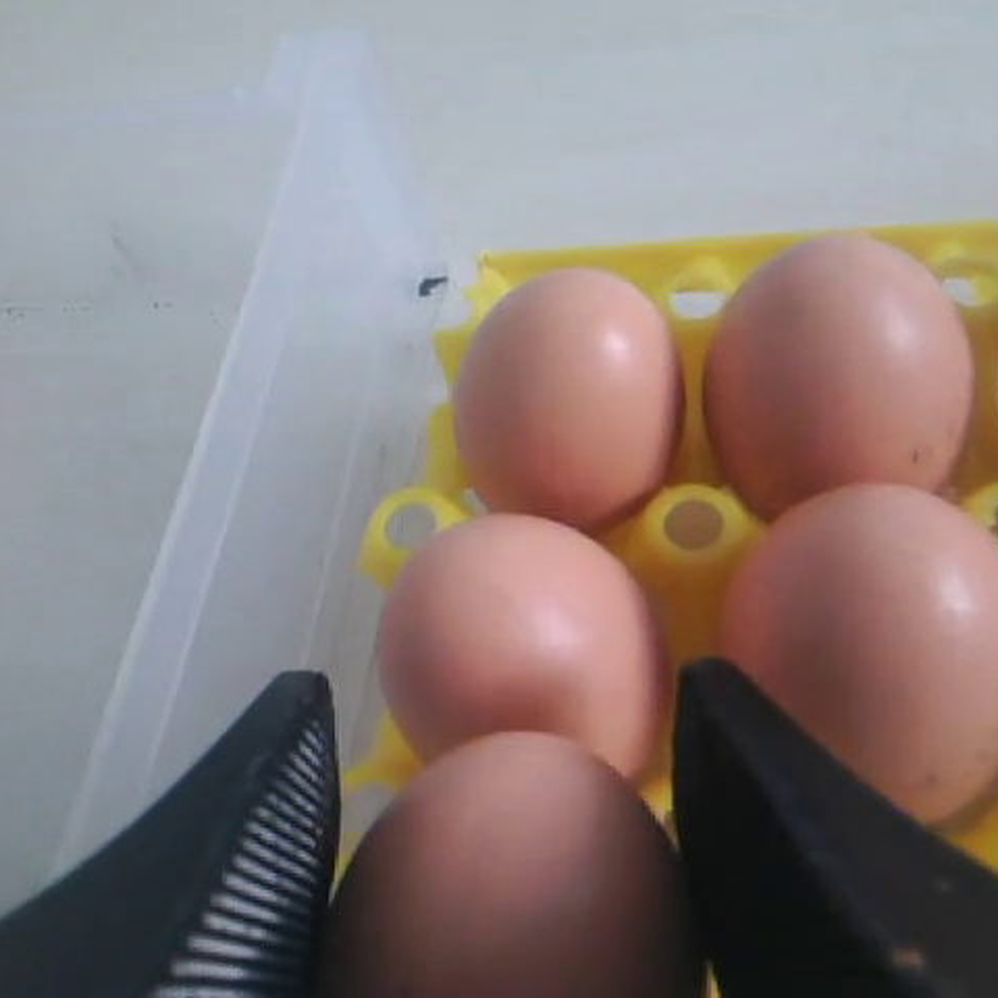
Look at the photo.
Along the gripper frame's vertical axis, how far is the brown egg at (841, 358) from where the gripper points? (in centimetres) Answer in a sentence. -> The up/down move of the end effector in its own frame that lines it up with the brown egg at (841, 358) is 3.4 centimetres up.
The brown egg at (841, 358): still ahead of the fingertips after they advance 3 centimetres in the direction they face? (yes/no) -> Yes
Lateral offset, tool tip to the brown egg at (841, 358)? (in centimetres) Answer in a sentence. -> The left-right offset of the brown egg at (841, 358) with respect to the end effector is 5.1 centimetres to the right.
